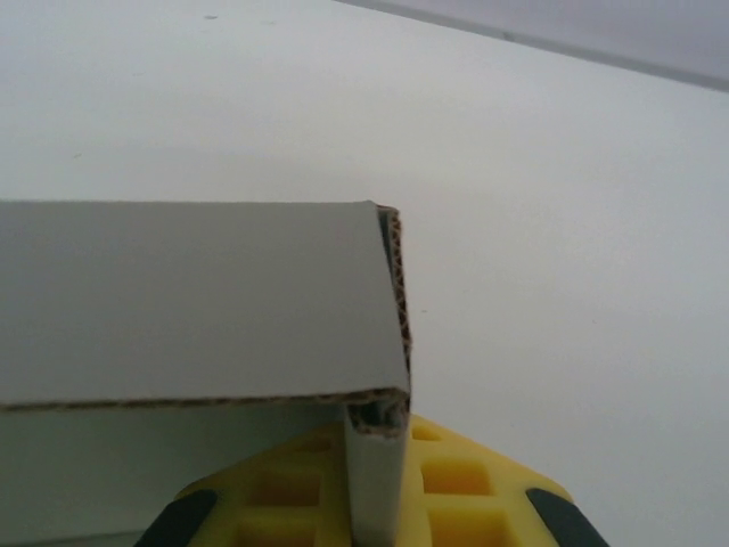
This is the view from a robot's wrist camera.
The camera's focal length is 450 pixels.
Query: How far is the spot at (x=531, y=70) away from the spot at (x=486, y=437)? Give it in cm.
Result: I get 27.8 cm.
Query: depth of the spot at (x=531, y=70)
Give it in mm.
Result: Roughly 343 mm.
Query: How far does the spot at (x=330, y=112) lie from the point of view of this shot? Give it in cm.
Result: Maybe 30.3 cm.
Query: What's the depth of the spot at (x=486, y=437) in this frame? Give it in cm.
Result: Approximately 21.9 cm.
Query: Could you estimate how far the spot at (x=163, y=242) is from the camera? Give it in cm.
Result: I'd say 6.3 cm.
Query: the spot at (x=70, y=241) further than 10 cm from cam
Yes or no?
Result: no
